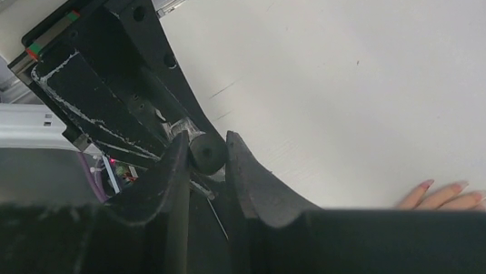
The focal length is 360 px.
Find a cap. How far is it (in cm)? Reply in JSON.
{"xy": [209, 156], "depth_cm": 12.8}
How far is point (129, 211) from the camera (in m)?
0.071
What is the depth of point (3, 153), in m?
0.663
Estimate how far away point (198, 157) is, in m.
0.127
